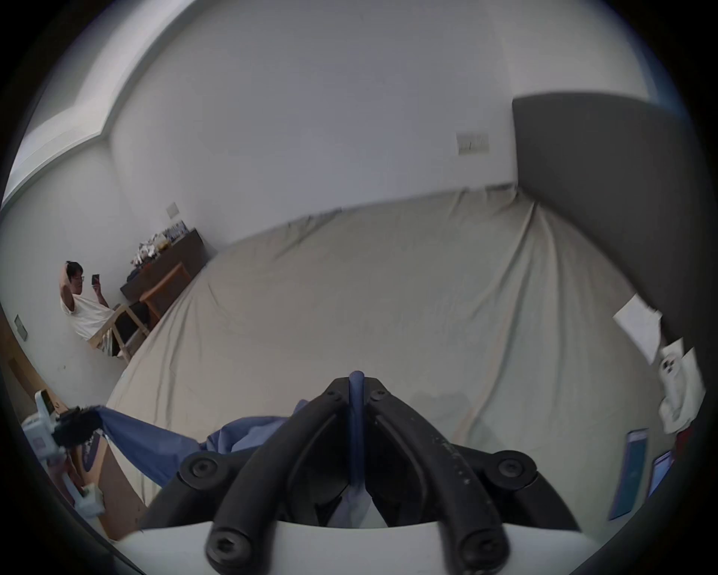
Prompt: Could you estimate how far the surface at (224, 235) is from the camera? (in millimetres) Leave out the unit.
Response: 1379

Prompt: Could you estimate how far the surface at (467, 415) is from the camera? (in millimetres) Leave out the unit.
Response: 267

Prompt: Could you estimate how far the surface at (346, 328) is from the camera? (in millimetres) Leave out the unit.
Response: 488

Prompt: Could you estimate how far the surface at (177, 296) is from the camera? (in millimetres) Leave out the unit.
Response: 1168

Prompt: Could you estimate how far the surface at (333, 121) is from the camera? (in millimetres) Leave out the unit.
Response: 859

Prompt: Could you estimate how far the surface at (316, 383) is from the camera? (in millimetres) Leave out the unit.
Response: 388

